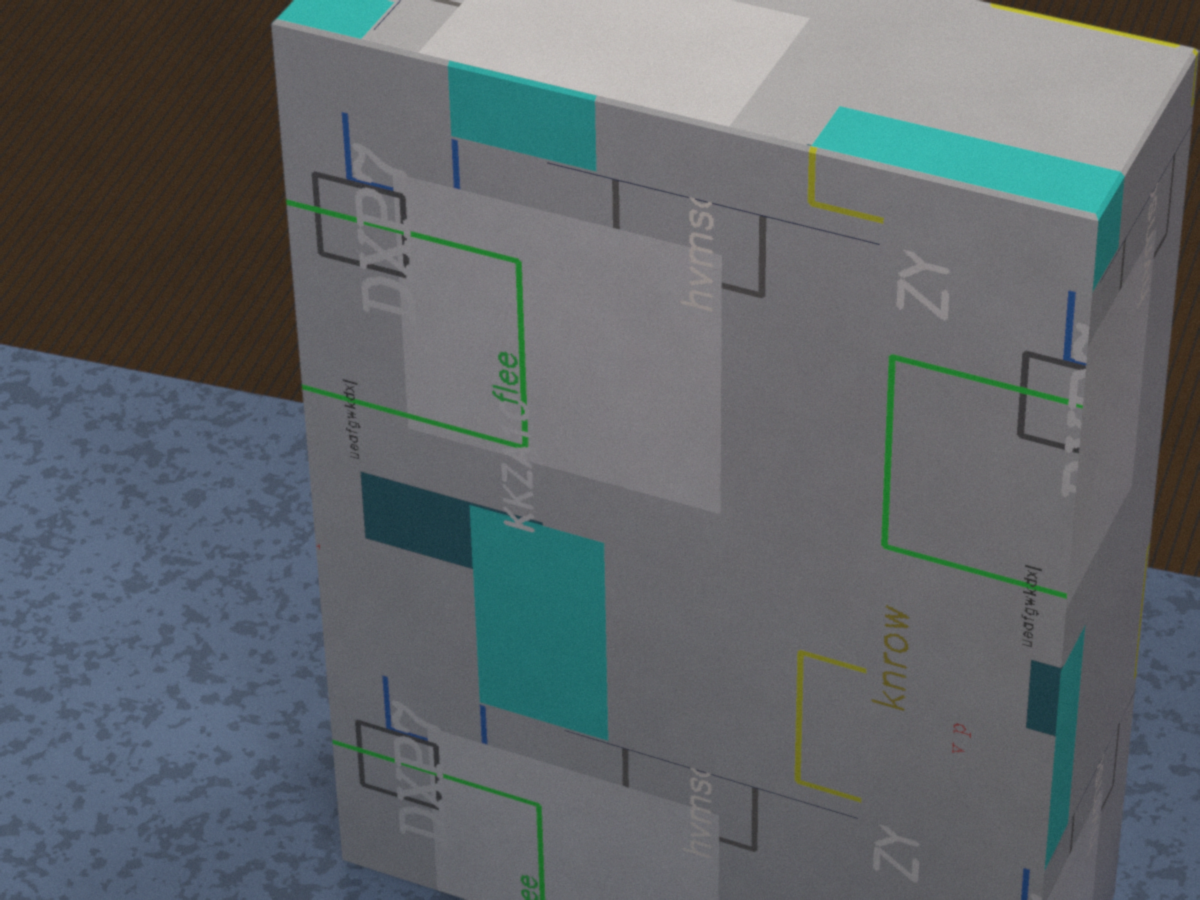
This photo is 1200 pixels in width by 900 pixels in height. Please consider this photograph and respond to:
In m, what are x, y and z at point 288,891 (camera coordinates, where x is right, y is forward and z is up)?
(-0.069, 0.827, -0.098)

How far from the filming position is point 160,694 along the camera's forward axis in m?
0.878

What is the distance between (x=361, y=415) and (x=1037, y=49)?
158 millimetres

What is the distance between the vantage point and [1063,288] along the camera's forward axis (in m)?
0.654

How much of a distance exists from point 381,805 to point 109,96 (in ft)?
5.487

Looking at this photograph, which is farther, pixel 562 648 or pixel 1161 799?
pixel 1161 799

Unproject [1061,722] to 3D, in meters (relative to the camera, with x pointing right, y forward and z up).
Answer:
(0.089, 0.720, -0.053)

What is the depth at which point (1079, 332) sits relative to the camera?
658mm

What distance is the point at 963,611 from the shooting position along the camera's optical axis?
0.709 meters

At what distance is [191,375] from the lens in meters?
2.205

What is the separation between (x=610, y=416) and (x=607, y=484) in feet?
0.057

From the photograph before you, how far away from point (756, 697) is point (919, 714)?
35mm

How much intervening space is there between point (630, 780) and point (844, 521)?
0.097 meters

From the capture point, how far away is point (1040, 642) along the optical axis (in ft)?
2.315

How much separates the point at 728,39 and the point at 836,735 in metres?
0.146

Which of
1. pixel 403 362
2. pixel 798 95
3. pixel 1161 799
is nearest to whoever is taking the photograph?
pixel 798 95

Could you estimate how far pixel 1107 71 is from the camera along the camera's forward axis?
0.676 metres

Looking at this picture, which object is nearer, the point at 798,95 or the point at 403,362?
the point at 798,95

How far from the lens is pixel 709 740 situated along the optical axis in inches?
29.92

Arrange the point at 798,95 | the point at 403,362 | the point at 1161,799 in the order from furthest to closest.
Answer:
the point at 1161,799 > the point at 403,362 > the point at 798,95

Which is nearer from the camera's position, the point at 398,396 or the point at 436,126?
the point at 436,126

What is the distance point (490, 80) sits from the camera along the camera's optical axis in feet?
2.233

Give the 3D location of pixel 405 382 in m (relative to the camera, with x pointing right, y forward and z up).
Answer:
(-0.038, 0.736, 0.013)
